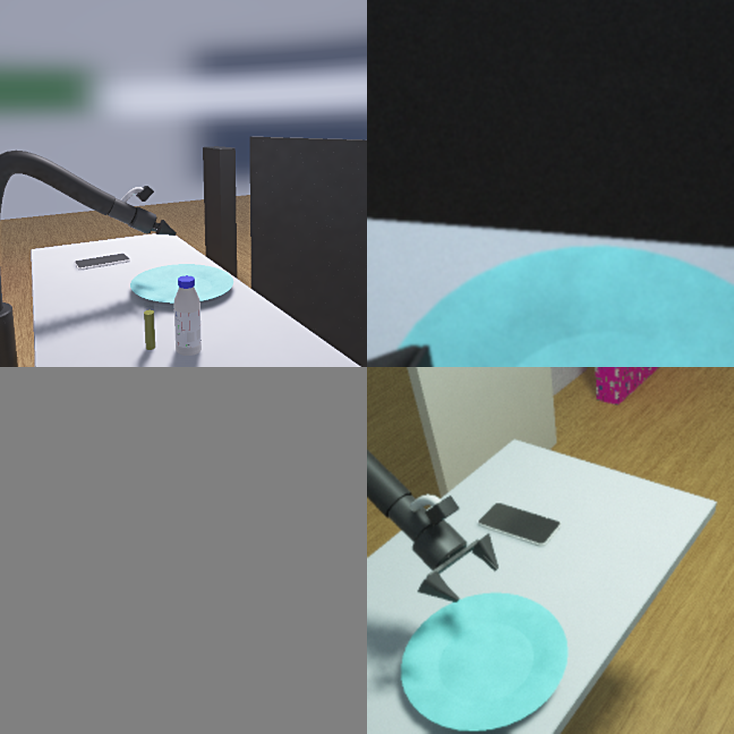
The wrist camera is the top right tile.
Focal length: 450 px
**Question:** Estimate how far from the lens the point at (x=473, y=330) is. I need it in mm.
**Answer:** 236 mm.

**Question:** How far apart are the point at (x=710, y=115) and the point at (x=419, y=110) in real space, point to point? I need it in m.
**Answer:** 0.441 m.

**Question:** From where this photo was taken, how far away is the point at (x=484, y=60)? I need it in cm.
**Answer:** 61.0 cm.

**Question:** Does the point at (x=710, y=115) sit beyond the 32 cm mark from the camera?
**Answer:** Yep.

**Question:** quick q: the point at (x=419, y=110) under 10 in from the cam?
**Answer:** Nope.

